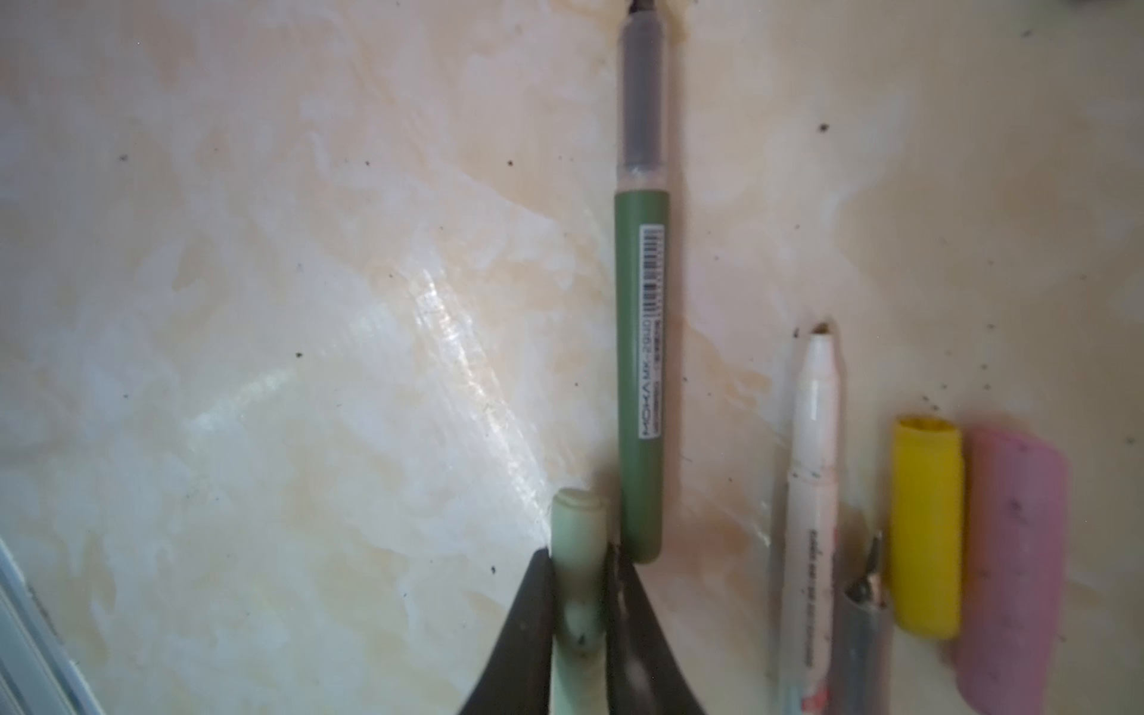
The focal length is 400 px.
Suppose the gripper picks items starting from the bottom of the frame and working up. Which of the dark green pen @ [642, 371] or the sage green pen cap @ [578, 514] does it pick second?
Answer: the dark green pen
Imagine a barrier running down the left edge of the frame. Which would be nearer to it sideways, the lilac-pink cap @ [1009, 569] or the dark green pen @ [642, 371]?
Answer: the dark green pen
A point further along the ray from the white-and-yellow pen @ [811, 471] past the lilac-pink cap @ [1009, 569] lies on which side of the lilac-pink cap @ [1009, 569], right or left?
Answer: right
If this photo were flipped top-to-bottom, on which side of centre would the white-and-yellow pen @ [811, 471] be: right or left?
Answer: right
